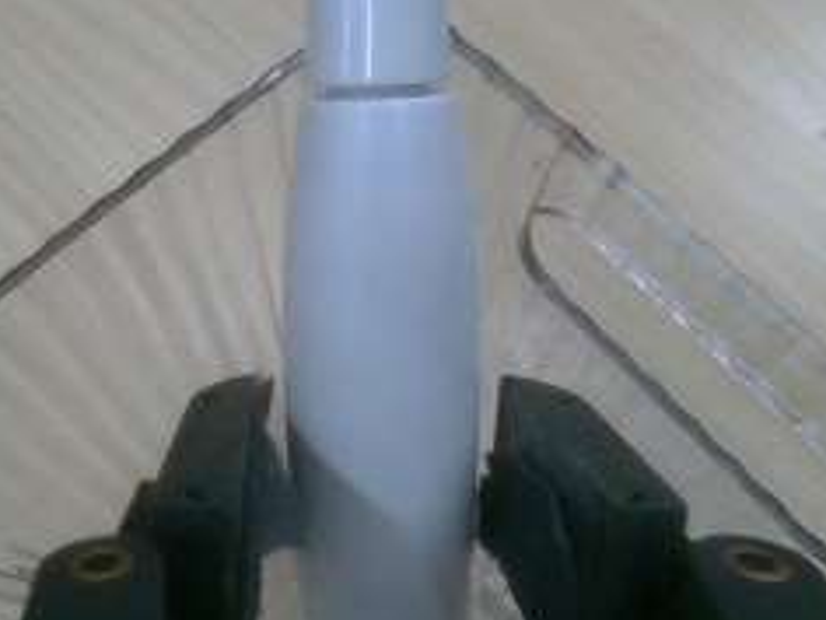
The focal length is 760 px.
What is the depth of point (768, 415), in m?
0.187
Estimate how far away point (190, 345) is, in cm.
19.7
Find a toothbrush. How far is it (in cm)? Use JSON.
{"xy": [379, 232], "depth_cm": 7.6}
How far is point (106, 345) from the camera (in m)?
0.197
